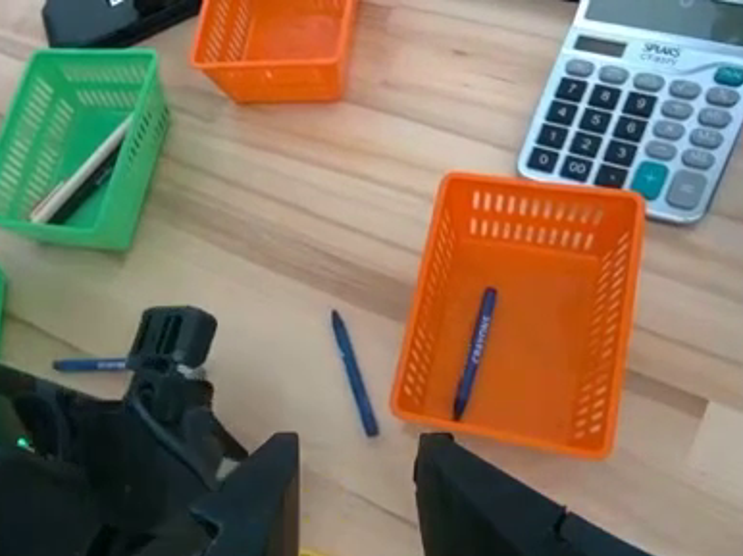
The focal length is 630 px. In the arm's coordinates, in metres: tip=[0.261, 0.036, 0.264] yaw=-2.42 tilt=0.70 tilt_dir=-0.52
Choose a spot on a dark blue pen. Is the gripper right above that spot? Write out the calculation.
Dark blue pen: at (491, 291)
Going straight down, the gripper lands at: (449, 519)
Offset right in the image ≈ 0.035 m
Offset up in the image ≈ 0.140 m
Image right, in the arm's axes = (cos(yaw), sin(yaw)) = (cos(-2.42), sin(-2.42)) = (-0.751, -0.661)
Image up, in the arm's axes = (-sin(yaw), cos(yaw)) = (0.661, -0.751)
Move = offset right * image right + offset up * image up = 0.035 * (-0.751, -0.661) + 0.140 * (0.661, -0.751) = (0.066, -0.128) m
Target = tip + move = (0.261, 0.036) + (0.066, -0.128) = (0.327, -0.092) m
Length of the move = sqrt(0.066^2 + (-0.128)^2) = 0.144 m
Lined up (within 0.02 m)? 0.144 >= 0.02, so no
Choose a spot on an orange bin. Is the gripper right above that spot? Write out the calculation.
Orange bin: at (534, 239)
Going straight down, the gripper lands at: (449, 519)
Offset right in the image ≈ 0.064 m
Offset up in the image ≈ 0.173 m
Image right, in the arm's axes = (cos(yaw), sin(yaw)) = (cos(-2.42), sin(-2.42)) = (-0.751, -0.661)
Image up, in the arm's axes = (-sin(yaw), cos(yaw)) = (0.661, -0.751)
Move = offset right * image right + offset up * image up = 0.064 * (-0.751, -0.661) + 0.173 * (0.661, -0.751) = (0.066, -0.172) m
Target = tip + move = (0.261, 0.036) + (0.066, -0.172) = (0.327, -0.136) m
Length of the move = sqrt(0.066^2 + (-0.172)^2) = 0.184 m
Lined up (within 0.02 m)? 0.184 >= 0.02, so no
